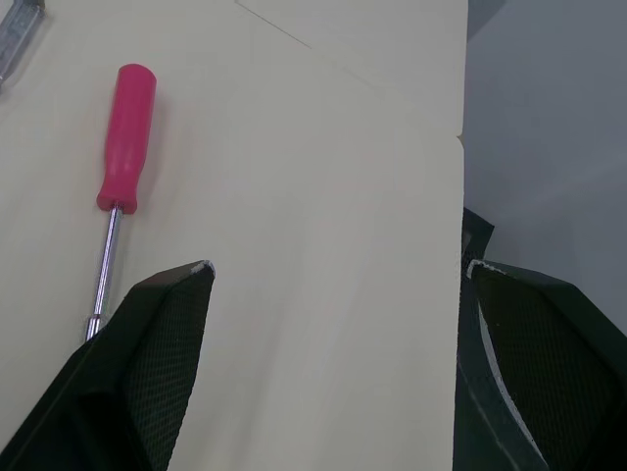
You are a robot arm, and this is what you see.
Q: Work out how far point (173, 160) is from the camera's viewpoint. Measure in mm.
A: It's roughly 217 mm from the lens.
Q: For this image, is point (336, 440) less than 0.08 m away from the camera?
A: No
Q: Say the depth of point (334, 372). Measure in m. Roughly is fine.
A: It's about 0.22 m away.
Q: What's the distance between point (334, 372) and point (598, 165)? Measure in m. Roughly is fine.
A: Just about 0.87 m.
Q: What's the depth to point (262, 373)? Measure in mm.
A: 197 mm, roughly.
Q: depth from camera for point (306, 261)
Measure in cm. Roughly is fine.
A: That's 23 cm.
